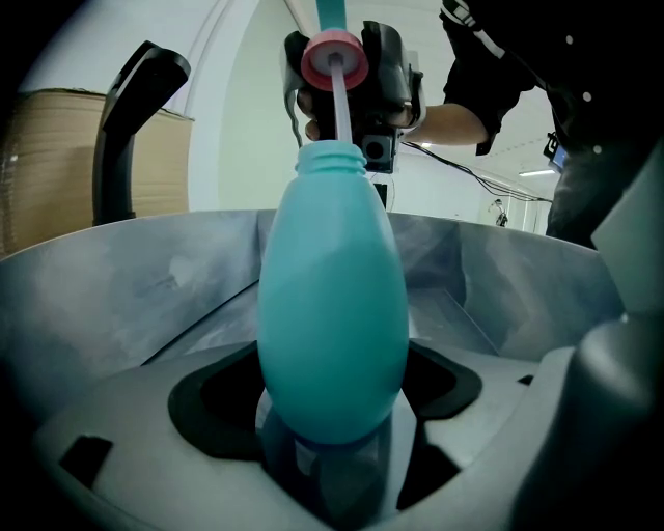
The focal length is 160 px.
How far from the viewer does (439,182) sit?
77.55 inches

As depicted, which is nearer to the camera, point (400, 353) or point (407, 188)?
point (400, 353)

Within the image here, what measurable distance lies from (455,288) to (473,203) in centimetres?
294.8

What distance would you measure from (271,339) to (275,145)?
885 millimetres

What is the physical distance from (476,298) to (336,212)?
22.2 cm

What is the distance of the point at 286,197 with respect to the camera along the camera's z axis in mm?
76

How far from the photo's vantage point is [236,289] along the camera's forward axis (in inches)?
8.81

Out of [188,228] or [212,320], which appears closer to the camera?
[188,228]

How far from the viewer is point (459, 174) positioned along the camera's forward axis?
1859mm

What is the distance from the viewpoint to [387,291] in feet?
0.22

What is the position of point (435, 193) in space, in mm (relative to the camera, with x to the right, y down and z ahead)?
(1584, -1100, 2033)

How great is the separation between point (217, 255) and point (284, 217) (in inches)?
6.80

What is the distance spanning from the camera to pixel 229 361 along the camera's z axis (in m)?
0.06

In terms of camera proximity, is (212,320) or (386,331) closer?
(386,331)

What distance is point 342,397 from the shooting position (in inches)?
2.44

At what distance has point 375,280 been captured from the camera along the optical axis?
6.5 cm

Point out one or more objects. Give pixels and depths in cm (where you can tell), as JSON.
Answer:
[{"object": "teal spray bottle", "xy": [332, 323], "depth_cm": 6.1}, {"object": "white dip tube", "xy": [339, 109]}, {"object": "sink basin", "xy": [157, 281]}, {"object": "pink ribbed collar", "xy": [334, 61]}, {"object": "black faucet", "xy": [130, 115]}]

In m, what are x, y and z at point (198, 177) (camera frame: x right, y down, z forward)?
(-0.275, -0.180, 0.239)
